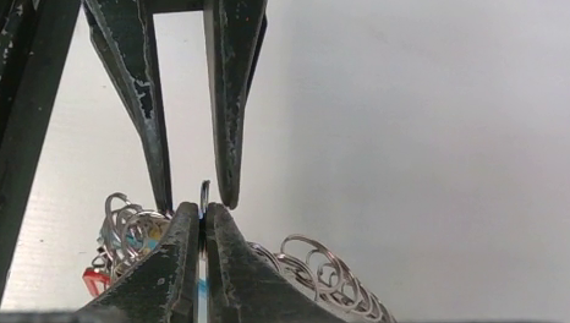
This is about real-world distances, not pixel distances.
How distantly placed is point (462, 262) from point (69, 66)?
29.0 cm

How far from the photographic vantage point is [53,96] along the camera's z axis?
0.348 m

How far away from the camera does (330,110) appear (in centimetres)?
37.5

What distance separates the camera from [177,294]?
0.275ft

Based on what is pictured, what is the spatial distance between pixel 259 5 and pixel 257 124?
0.214m

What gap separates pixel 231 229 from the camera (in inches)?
4.77

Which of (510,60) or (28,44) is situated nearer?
(28,44)

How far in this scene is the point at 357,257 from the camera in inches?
12.93

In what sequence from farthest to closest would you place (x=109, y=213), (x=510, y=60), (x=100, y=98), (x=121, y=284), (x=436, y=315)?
(x=510, y=60), (x=100, y=98), (x=436, y=315), (x=109, y=213), (x=121, y=284)

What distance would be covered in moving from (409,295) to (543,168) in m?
0.138

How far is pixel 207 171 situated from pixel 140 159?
44 mm

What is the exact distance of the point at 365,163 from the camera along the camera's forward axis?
0.360 m

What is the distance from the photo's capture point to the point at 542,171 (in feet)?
1.250

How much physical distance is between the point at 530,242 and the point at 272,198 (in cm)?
16.4

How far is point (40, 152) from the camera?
0.328 m

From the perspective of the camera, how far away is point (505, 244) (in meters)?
0.351

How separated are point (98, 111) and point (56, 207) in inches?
2.84

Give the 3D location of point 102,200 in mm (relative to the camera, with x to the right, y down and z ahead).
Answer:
(-114, 24, 314)

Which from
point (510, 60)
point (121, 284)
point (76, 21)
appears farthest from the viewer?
point (510, 60)

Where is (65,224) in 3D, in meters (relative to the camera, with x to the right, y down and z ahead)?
(-0.133, 0.038, 0.302)

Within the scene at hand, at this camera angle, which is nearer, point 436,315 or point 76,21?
point 436,315

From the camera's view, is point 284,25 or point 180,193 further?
point 284,25

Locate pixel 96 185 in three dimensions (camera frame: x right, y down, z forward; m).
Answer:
(-0.119, 0.015, 0.318)
